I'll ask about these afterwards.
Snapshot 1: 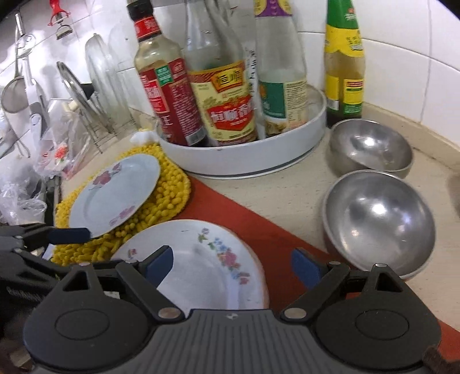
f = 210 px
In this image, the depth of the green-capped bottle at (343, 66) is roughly 23.2 cm.
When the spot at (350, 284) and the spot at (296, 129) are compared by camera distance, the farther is the spot at (296, 129).
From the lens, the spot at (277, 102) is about 22.3 cm away.
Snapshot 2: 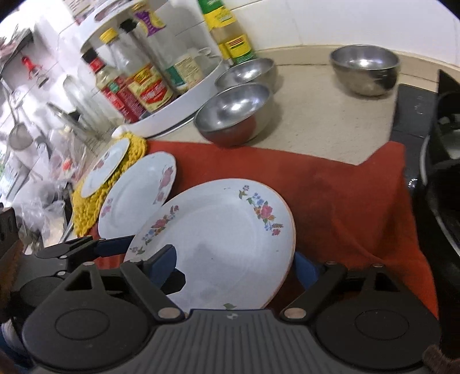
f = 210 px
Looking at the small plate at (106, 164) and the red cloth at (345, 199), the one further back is the small plate.
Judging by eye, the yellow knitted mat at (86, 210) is 36.9 cm from the camera.
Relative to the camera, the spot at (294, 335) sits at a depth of 4.7 cm.
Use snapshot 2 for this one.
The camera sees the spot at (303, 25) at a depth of 29.8 cm.
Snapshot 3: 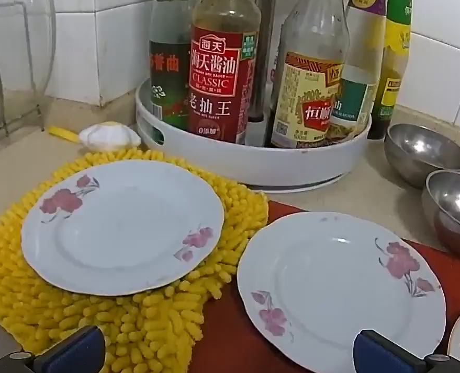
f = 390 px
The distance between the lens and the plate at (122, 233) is 31.8 cm.
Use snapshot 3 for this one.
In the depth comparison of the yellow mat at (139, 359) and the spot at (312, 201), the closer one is the yellow mat at (139, 359).
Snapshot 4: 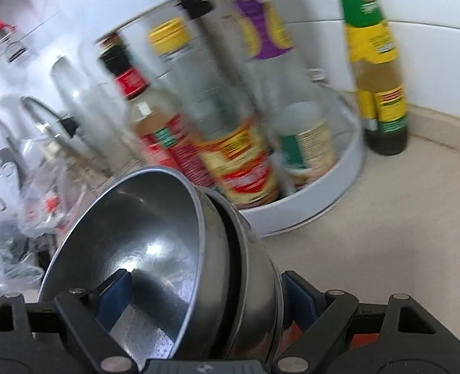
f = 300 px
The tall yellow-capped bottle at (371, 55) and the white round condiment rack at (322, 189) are 16.1 cm apart.
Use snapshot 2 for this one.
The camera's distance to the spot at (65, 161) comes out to 53.5 cm.
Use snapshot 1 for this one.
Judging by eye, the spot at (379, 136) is 23.1 cm from the camera.
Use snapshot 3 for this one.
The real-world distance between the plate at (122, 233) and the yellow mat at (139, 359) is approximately 12.3 cm.
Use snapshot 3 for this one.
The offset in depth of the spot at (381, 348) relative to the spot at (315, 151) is -27.2 cm.
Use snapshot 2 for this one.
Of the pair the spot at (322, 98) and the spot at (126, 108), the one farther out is the spot at (126, 108).
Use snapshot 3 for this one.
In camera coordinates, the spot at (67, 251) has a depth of 29.3 cm.
